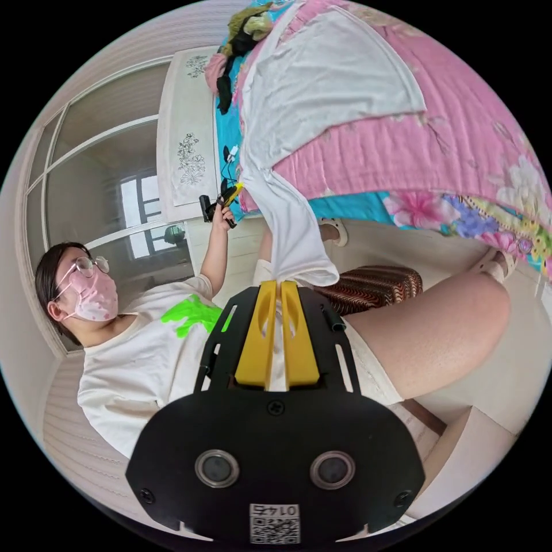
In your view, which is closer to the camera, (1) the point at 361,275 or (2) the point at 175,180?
(1) the point at 361,275

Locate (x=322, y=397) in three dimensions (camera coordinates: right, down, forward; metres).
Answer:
(0.017, 0.040, 0.046)

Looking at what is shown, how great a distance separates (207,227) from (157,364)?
1155 millimetres

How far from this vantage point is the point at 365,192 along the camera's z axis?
9.36 inches

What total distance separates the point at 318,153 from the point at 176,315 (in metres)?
0.440

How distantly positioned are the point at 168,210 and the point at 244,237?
2.135ft

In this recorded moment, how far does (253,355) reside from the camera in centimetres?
6.8

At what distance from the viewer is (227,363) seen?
0.209 ft

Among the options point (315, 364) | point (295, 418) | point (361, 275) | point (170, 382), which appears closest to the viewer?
point (295, 418)

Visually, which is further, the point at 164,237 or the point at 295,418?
the point at 164,237

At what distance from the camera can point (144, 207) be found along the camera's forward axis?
3.064ft

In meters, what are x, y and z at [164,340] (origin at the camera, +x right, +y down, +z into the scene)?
(-0.210, 0.110, 0.255)

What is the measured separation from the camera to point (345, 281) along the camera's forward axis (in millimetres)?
595

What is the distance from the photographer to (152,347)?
239 mm

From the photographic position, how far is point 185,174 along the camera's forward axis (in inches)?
34.39

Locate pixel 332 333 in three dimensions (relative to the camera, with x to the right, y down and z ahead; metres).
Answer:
(0.029, 0.025, 0.076)

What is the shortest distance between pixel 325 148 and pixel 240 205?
0.675 m

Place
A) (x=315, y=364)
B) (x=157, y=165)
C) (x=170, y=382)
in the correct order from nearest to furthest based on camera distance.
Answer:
(x=315, y=364), (x=170, y=382), (x=157, y=165)

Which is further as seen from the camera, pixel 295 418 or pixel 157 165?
pixel 157 165

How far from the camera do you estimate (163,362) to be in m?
0.229

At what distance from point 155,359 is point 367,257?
990mm

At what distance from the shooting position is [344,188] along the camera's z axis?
265 mm

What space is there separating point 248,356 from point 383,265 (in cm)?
89.8
